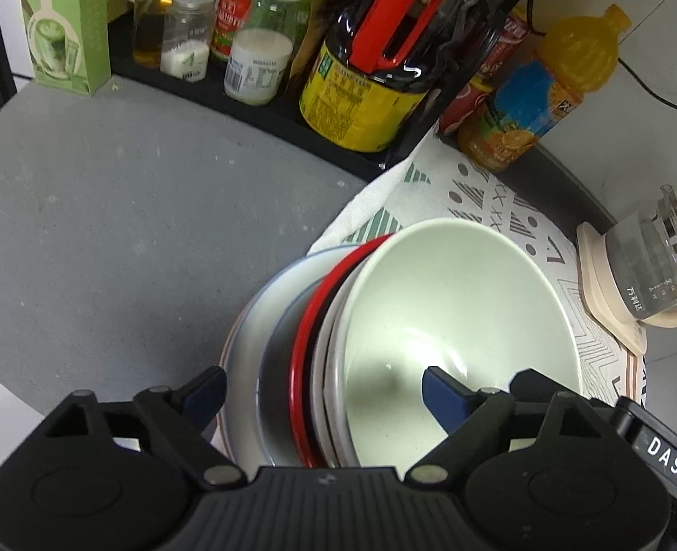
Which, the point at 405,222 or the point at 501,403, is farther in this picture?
the point at 405,222

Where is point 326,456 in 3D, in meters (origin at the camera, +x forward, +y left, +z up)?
(0.106, 0.004, -0.060)

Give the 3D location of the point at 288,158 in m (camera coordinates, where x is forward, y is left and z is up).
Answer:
(0.305, 0.045, 0.106)

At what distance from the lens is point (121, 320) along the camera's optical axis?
8.06 inches

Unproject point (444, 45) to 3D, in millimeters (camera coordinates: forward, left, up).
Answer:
(217, -81, 174)

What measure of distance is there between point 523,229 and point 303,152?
28.1 centimetres

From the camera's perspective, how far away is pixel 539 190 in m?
0.439

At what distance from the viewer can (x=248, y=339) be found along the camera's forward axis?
0.613ft

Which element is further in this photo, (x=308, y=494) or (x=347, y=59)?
(x=347, y=59)

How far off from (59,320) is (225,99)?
0.770 ft

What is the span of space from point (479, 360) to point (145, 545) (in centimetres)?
19.1

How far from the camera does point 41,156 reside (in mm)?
215

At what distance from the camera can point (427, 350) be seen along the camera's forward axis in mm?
189

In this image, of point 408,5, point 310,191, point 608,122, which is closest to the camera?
point 408,5

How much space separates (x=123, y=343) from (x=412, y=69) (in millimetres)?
286

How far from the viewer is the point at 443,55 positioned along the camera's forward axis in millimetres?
225

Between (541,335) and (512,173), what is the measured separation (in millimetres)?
324

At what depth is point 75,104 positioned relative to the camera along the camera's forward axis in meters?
0.245

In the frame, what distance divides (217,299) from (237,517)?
0.203 meters

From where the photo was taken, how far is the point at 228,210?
26.5 cm

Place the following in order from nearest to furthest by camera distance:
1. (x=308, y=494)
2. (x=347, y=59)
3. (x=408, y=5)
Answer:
1. (x=308, y=494)
2. (x=408, y=5)
3. (x=347, y=59)

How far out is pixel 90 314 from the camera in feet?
0.645
